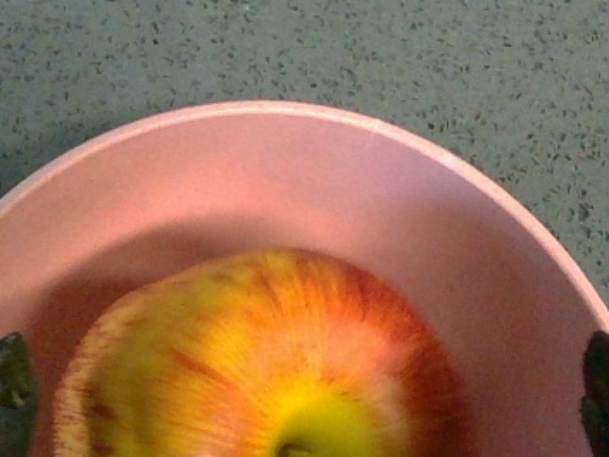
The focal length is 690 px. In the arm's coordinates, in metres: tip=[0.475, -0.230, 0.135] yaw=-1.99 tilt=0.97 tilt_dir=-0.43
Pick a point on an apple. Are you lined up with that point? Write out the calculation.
Apple: at (261, 421)
Going straight down, the gripper lands at: (289, 350)
Gap right in the picture ~ -0.004 m
Gap up in the picture ~ -0.011 m
Picture right, in the arm's axes = (cos(yaw), sin(yaw)) = (cos(-1.99), sin(-1.99)) = (-0.407, -0.913)
Picture up, in the arm's axes = (-sin(yaw), cos(yaw)) = (0.913, -0.407)
Move = gap right * picture right + gap up * picture up = -0.004 * (-0.407, -0.913) + (-0.011) * (0.913, -0.407) = (-0.008, 0.008) m
Goal = tip + move = (0.475, -0.230) + (-0.008, 0.008) = (0.467, -0.222) m
Length of the move = sqrt((-0.008)**2 + 0.008**2) = 0.011 m
Lined up (within 0.02 m)? 0.011 < 0.02, so yes
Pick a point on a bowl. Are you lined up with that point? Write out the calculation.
Bowl: at (176, 188)
Going straight down, the gripper lands at: (289, 350)
Gap right in the picture ~ -0.019 m
Gap up in the picture ~ 0.036 m
Picture right, in the arm's axes = (cos(yaw), sin(yaw)) = (cos(-1.99), sin(-1.99)) = (-0.407, -0.913)
Picture up, in the arm's axes = (-sin(yaw), cos(yaw)) = (0.913, -0.407)
Move = gap right * picture right + gap up * picture up = -0.019 * (-0.407, -0.913) + 0.036 * (0.913, -0.407) = (0.041, 0.003) m
Goal = tip + move = (0.475, -0.230) + (0.041, 0.003) = (0.516, -0.227) m
Length of the move = sqrt(0.041**2 + 0.003**2) = 0.041 m
Lined up (within 0.02 m)? 0.041 >= 0.02, so no
